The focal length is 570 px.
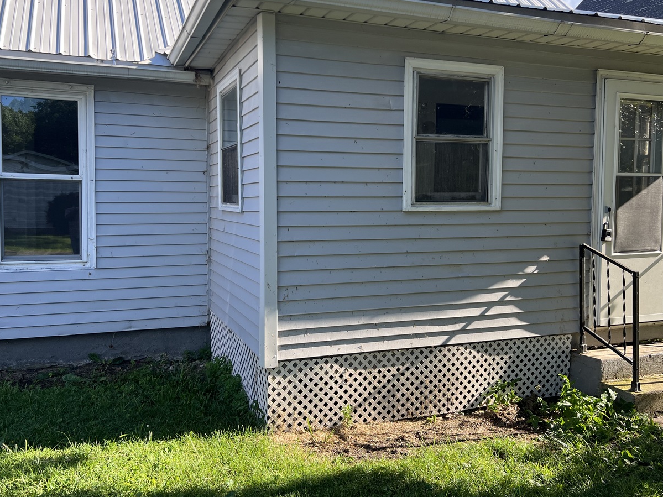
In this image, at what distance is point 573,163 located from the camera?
5290mm

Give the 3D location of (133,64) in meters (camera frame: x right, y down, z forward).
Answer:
(-1.97, -1.83, 5.64)

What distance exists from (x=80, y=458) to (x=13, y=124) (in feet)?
11.7

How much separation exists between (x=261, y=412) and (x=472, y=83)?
3285 millimetres

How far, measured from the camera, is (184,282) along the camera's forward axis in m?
6.40

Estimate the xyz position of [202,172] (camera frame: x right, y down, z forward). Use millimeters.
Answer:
(-1443, -850, 6388)

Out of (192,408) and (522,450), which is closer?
(522,450)

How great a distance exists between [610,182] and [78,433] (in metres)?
5.05

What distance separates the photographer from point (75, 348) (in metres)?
6.08

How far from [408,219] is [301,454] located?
2021 millimetres

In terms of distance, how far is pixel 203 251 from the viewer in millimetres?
6455

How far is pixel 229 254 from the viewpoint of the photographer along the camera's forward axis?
552 centimetres

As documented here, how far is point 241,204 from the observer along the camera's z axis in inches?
196

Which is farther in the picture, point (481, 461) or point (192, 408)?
point (192, 408)

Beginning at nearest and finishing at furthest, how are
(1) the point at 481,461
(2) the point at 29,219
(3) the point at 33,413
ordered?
1. (1) the point at 481,461
2. (3) the point at 33,413
3. (2) the point at 29,219

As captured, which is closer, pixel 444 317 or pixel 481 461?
pixel 481 461

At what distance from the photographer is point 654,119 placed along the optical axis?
557 centimetres

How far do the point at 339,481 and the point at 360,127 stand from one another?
103 inches

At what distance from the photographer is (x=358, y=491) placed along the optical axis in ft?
11.5

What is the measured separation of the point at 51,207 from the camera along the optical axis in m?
5.87

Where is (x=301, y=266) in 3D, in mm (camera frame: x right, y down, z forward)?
(-238, 141, 4481)

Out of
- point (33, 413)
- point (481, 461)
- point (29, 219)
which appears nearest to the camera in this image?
point (481, 461)

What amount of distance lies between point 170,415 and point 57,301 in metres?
2.12
